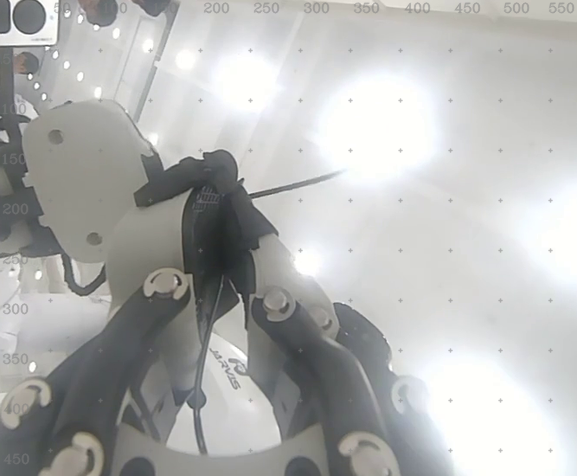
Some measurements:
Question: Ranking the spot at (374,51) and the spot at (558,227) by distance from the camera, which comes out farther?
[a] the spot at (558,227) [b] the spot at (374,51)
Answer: b

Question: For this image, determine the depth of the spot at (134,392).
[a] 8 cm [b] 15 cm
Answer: a

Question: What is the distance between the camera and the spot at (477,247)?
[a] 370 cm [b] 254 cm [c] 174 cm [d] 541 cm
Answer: a

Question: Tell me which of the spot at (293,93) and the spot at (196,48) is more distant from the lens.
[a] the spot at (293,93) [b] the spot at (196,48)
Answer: b

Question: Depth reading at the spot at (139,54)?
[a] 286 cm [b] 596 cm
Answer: b

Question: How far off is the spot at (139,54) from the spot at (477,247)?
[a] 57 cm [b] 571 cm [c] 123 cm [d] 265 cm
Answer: b

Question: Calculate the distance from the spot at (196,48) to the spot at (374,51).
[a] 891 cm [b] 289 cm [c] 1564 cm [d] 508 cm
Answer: b

